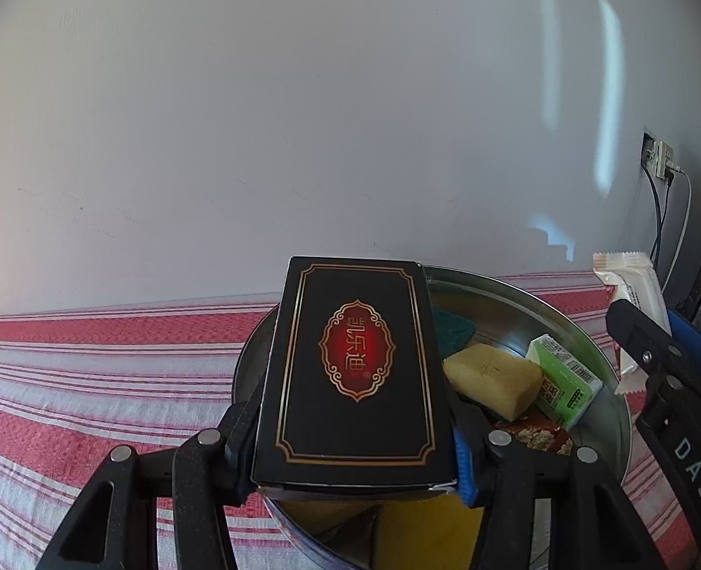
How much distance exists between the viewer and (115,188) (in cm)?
26.6

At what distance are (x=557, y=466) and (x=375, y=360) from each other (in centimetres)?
6.4

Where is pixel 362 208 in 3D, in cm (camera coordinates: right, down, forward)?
(1.3, -8.5, 34.3)

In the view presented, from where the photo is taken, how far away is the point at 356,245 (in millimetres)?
364

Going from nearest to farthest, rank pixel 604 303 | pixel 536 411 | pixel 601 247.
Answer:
pixel 536 411 → pixel 604 303 → pixel 601 247

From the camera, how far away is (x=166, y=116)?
24.6cm

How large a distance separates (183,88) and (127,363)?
0.915 ft

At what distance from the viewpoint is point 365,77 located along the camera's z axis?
27.0 cm

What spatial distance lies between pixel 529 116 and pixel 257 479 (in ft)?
1.46

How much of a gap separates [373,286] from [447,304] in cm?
20.8

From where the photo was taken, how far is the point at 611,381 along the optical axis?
159 mm

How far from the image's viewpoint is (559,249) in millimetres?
433

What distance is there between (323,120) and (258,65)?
0.09m

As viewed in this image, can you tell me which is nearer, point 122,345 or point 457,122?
point 122,345

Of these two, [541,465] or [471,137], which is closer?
[541,465]

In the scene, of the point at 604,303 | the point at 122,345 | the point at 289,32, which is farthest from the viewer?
the point at 604,303

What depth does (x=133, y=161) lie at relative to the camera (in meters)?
0.26

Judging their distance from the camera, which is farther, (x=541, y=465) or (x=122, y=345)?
(x=122, y=345)

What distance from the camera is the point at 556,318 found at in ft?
0.75

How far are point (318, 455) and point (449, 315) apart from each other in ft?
0.75

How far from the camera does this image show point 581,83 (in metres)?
0.29

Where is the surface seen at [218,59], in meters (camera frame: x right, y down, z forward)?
(-0.130, -0.224, 0.230)

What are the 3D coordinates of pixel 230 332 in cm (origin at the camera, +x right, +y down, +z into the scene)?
(-12.3, 4.8, 30.3)
